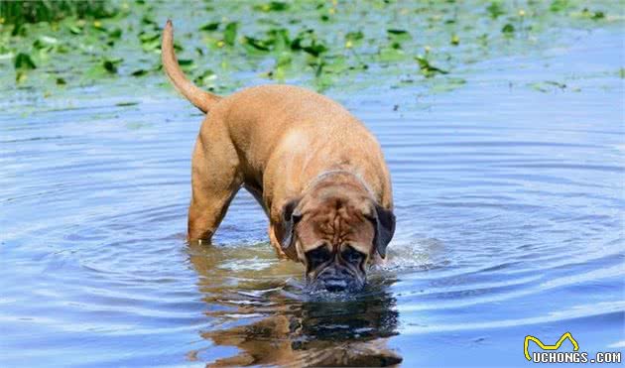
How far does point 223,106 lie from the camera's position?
8523mm

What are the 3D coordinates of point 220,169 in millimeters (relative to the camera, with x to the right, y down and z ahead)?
(-611, -99, 8422)

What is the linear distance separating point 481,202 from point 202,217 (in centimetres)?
218

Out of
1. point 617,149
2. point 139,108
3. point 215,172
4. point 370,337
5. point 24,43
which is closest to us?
point 370,337

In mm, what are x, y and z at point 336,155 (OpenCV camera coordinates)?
(139, -165, 7246)

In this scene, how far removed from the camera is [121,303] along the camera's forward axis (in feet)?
24.0

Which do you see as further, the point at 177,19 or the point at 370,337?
the point at 177,19

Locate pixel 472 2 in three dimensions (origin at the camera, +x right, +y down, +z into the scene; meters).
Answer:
(2.52, -2.85, 19.88)

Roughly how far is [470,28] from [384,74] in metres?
3.34

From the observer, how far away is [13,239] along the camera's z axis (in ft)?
29.4

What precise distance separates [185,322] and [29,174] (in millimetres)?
4523

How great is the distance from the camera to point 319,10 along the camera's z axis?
19719 millimetres

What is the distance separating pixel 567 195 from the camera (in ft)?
31.1

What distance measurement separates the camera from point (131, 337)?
6.60 metres

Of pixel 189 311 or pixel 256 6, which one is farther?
pixel 256 6

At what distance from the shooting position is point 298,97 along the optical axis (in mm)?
8109

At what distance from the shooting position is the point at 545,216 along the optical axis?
893 centimetres

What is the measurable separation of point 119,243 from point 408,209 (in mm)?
2172

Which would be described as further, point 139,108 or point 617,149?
point 139,108

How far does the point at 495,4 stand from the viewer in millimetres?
18734

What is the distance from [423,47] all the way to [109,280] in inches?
345

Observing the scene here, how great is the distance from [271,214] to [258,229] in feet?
5.84

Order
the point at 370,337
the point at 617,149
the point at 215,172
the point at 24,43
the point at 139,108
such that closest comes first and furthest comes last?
1. the point at 370,337
2. the point at 215,172
3. the point at 617,149
4. the point at 139,108
5. the point at 24,43
